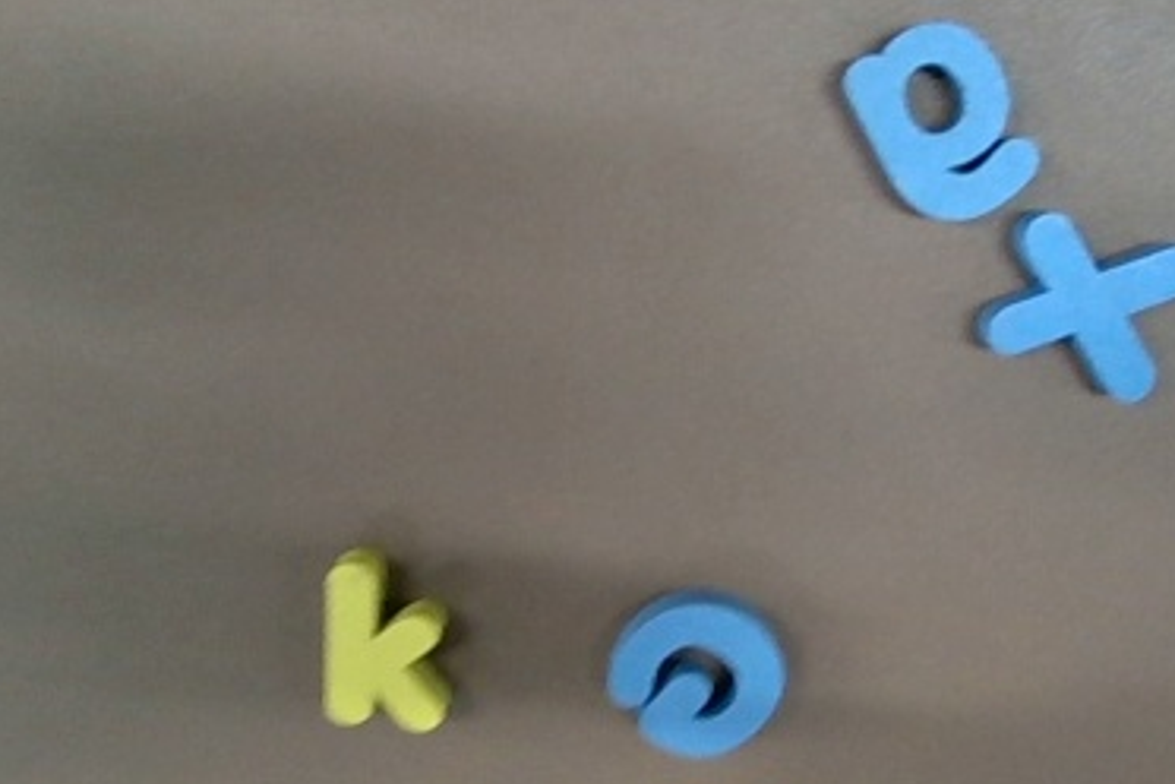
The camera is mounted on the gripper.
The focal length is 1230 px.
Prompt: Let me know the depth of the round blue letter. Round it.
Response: The camera is 23 centimeters from the round blue letter.

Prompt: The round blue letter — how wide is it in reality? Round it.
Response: It's about 3 centimeters across.

